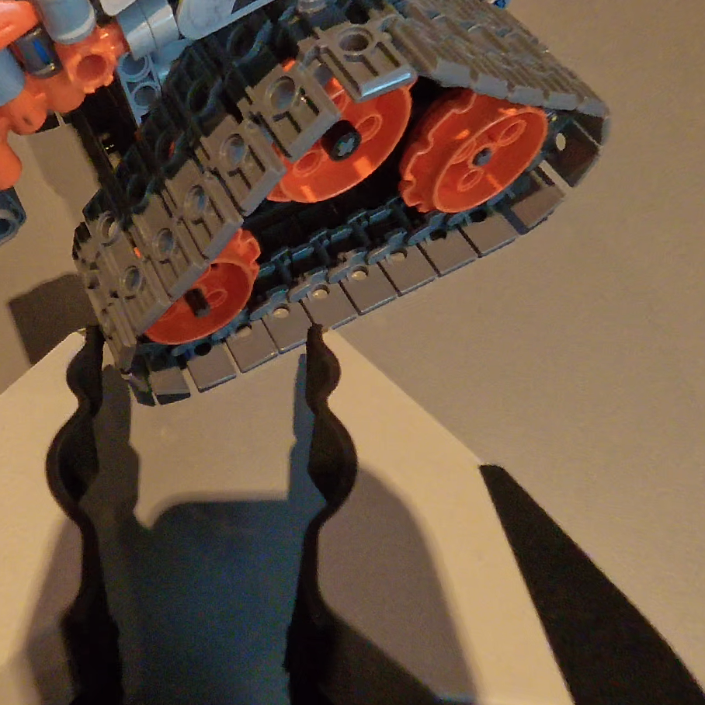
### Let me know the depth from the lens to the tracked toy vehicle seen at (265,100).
11.5 centimetres.

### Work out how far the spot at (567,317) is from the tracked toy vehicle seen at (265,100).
10.3 centimetres.

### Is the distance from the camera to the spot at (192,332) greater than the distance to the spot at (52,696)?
Yes.

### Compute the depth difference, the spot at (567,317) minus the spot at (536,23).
-4.3 centimetres.

